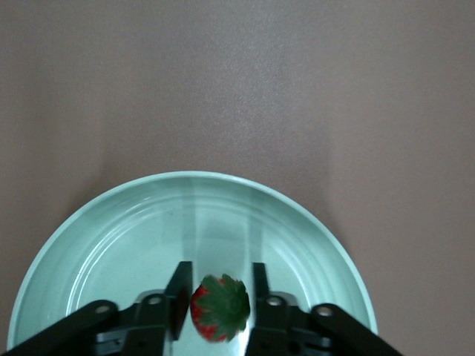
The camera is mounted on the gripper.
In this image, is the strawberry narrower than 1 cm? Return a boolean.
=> False
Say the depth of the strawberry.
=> ~13.1 cm.
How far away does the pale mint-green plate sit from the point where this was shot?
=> ~17.4 cm.
